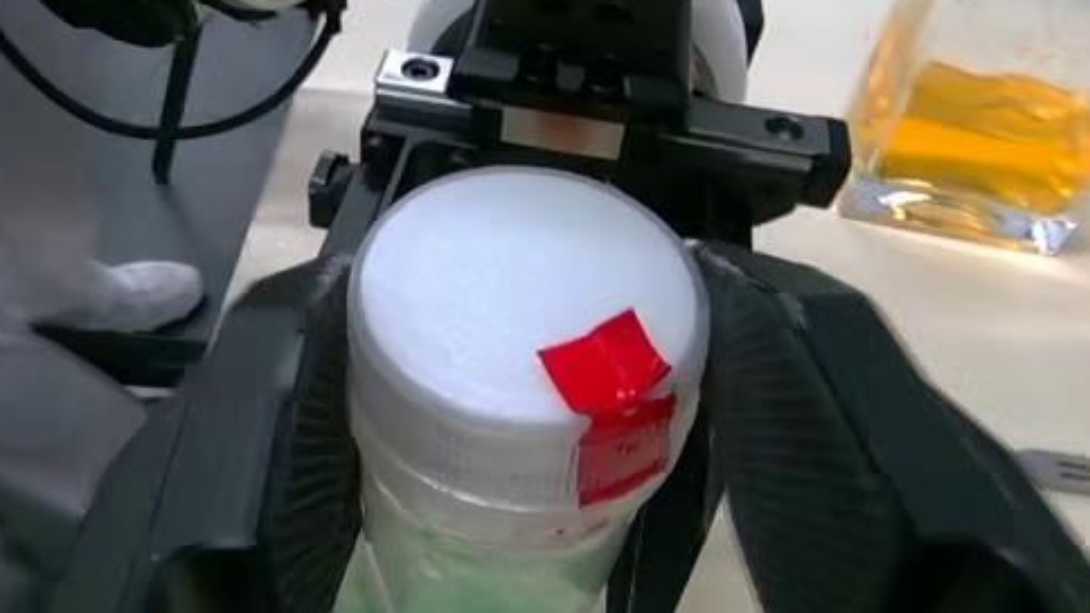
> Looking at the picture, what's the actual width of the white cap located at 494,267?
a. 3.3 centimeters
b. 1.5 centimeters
a
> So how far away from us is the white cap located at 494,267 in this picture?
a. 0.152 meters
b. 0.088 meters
b
